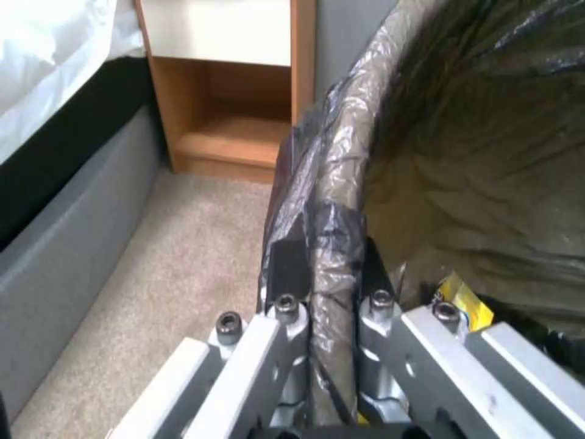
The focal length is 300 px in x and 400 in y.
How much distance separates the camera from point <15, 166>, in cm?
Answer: 46.2 centimeters
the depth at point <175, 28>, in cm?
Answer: 68.7 centimeters
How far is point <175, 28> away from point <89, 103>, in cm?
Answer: 22.8 centimeters
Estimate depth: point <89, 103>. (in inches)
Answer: 23.5 inches
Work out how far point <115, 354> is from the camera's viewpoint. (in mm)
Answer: 583 millimeters
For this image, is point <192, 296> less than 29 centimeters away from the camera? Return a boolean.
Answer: False
